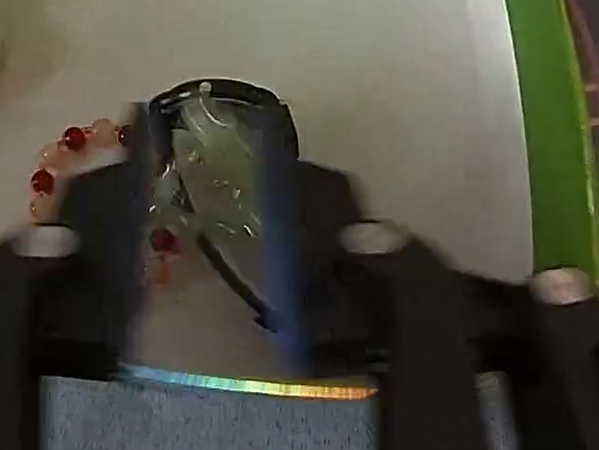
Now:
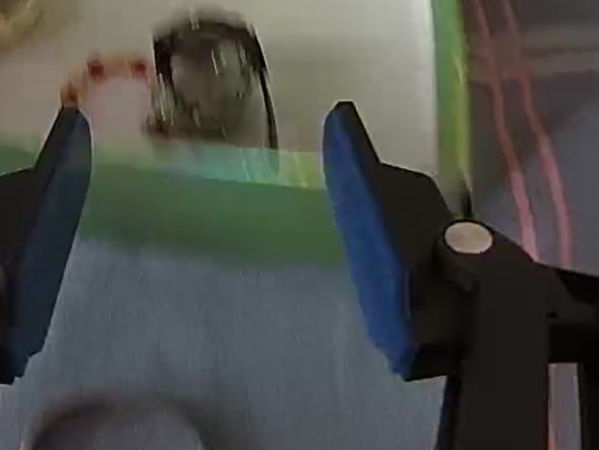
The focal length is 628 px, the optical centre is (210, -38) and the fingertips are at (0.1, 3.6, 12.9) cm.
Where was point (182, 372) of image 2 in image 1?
out of view
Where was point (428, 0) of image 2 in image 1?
[508, 30]
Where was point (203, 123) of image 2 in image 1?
[219, 213]
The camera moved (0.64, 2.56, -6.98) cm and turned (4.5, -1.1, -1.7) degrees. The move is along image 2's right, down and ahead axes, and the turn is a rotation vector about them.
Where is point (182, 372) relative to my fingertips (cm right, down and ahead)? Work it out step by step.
Match in image 1: out of view, so can't triangulate
Depth by eye ≈ 17.3 cm
Right of the camera ≈ -0.9 cm
Down from the camera ≈ 13.4 cm
From the fingertips = (right, down, depth) − fingertips = (-0.9, 13.4, 17.3) − (0.1, 3.6, 12.9) = (-1.0, 9.8, 4.4) cm
If I closed now, would that point be between the fingertips? no
